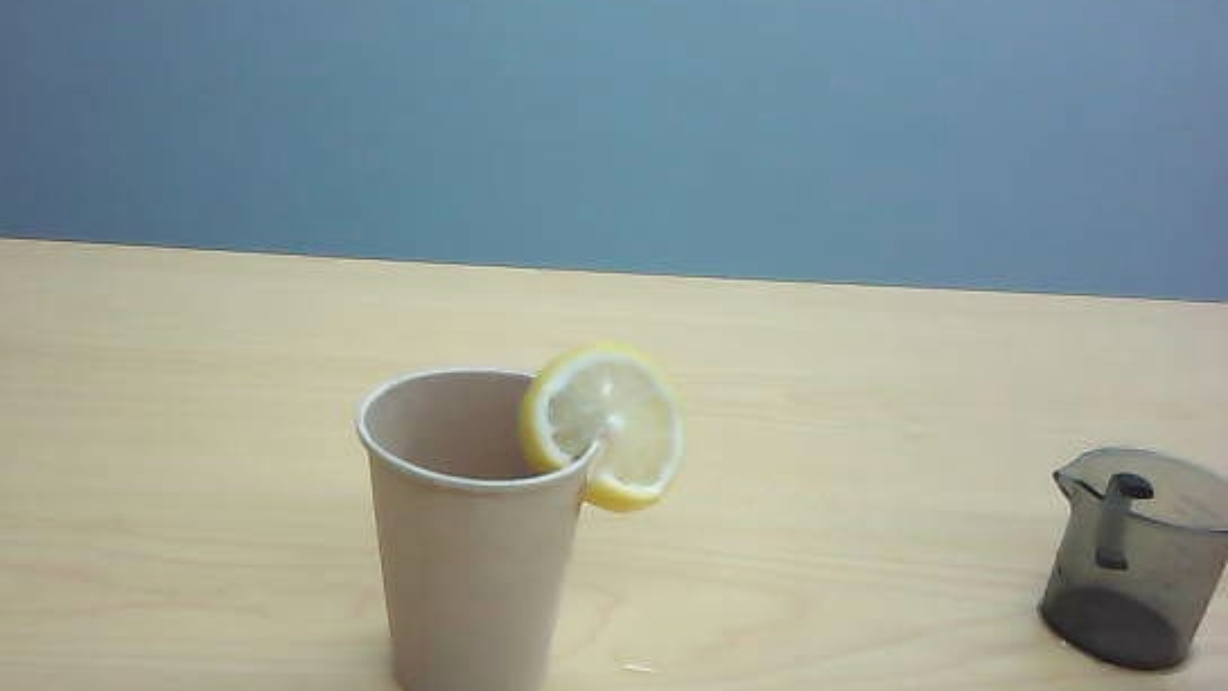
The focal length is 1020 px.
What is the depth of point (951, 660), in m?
0.37
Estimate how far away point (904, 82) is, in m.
0.67
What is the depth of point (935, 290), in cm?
73.2
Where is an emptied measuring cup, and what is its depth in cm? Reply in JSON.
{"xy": [1145, 538], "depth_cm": 34.7}
